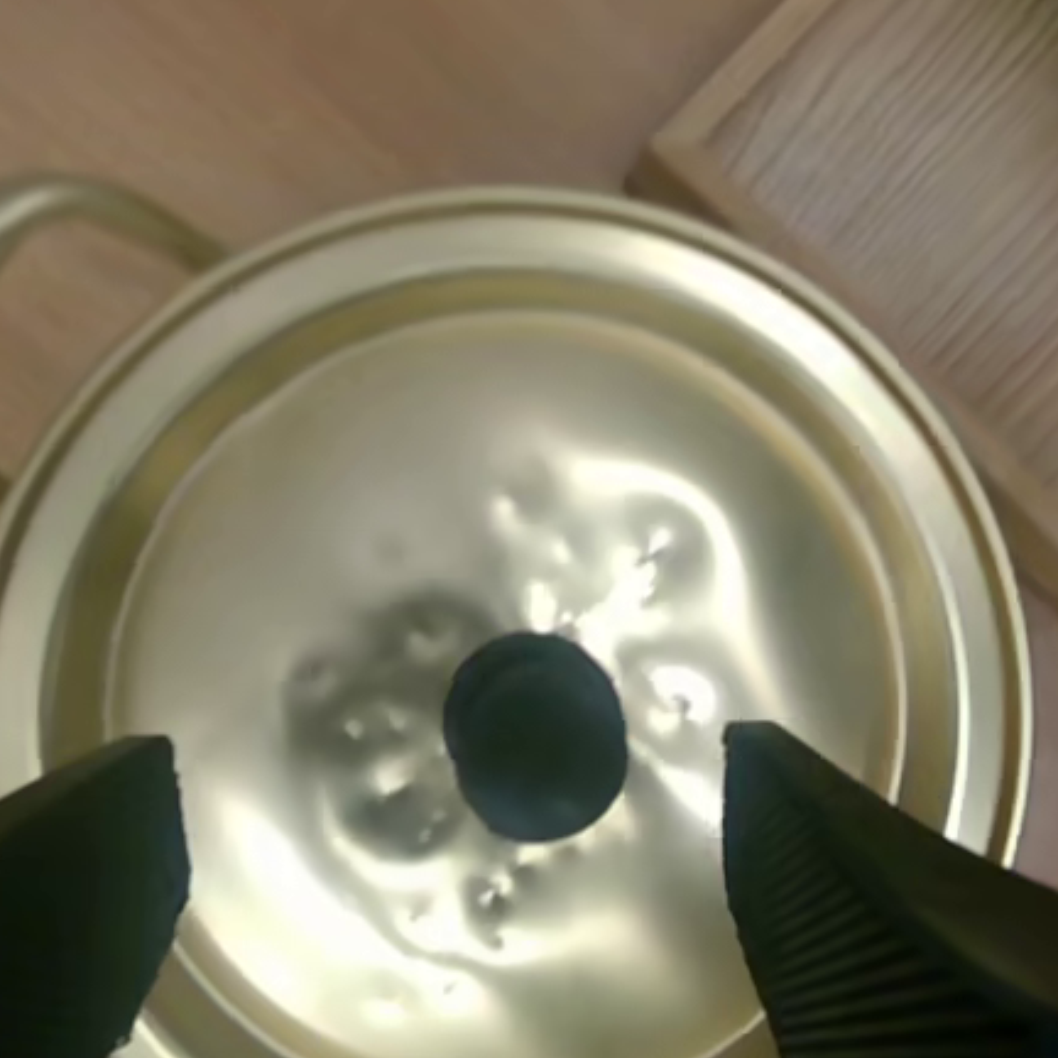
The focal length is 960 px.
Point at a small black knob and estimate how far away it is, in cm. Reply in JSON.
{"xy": [532, 711], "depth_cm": 12.3}
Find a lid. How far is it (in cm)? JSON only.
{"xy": [434, 427], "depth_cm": 14.8}
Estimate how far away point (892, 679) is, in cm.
15.9
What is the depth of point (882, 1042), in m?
0.075
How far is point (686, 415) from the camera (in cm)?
15.4
